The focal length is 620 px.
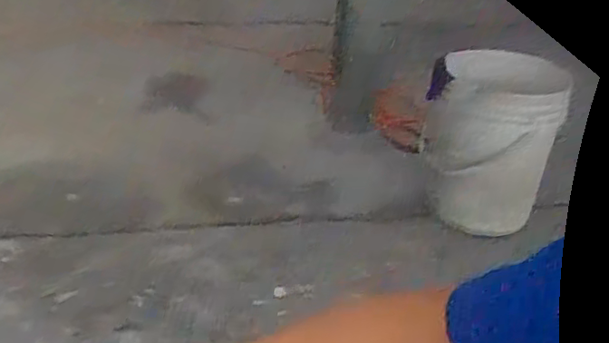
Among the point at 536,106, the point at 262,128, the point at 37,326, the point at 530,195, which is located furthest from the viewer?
the point at 262,128

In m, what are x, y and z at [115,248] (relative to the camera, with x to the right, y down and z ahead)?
(-0.394, 0.159, 1.294)

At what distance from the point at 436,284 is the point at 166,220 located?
83.3 cm

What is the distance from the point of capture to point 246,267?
128.7cm

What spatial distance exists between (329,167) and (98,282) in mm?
787

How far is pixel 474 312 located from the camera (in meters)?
0.409

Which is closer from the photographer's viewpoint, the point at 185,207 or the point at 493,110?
the point at 493,110

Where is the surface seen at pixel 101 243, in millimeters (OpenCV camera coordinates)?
(-425, 151, 1298)

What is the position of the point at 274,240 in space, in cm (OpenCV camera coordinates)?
(-6.6, 15.1, 135.7)

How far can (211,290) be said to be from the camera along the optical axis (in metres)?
1.248

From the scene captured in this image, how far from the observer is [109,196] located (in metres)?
1.713

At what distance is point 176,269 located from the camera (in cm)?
127.3

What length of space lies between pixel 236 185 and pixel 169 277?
61.7cm

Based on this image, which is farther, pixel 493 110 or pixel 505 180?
pixel 505 180

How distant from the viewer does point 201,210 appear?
190.1 cm

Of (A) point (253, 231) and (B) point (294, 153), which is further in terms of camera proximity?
(B) point (294, 153)

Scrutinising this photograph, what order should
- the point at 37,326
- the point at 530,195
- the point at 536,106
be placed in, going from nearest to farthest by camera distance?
1. the point at 37,326
2. the point at 536,106
3. the point at 530,195

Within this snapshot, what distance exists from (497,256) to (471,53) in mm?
503

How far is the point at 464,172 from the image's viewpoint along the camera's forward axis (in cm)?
134.8

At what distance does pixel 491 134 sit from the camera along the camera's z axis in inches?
50.49

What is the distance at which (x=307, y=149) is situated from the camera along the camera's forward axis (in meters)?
1.766

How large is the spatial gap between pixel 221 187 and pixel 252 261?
590mm

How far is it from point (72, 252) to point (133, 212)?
1.663 ft
